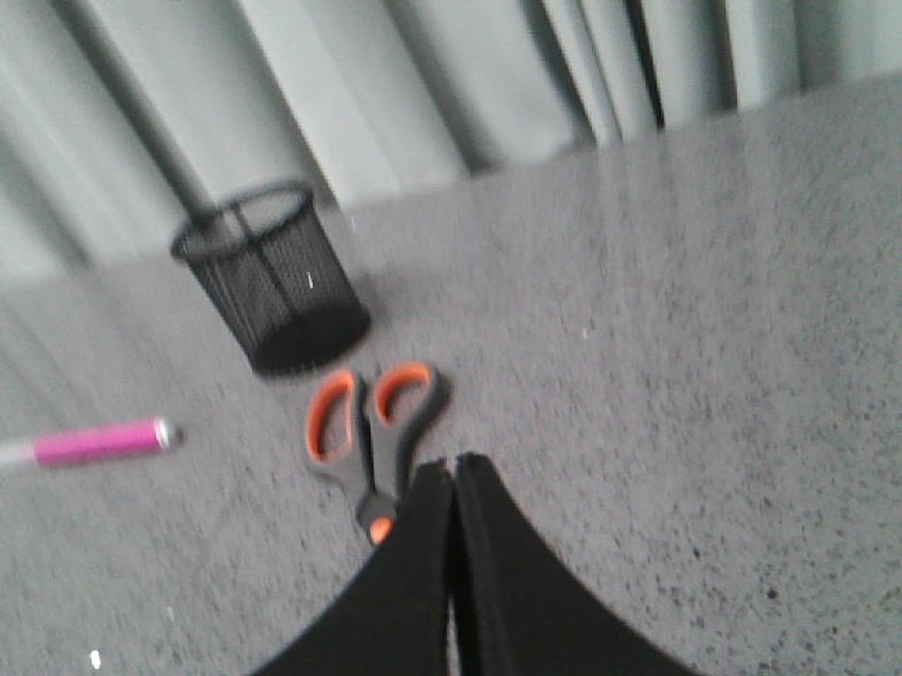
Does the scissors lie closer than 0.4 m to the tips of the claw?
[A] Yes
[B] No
A
